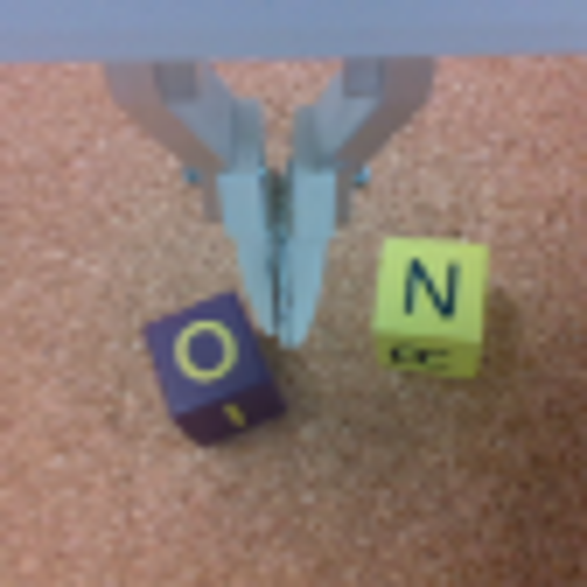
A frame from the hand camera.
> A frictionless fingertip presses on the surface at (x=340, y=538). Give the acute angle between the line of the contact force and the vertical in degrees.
0
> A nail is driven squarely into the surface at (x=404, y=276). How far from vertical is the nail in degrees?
2
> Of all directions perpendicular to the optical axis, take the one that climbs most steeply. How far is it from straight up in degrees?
63
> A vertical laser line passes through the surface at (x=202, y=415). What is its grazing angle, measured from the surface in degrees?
4
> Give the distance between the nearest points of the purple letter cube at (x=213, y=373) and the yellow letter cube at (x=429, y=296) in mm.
33
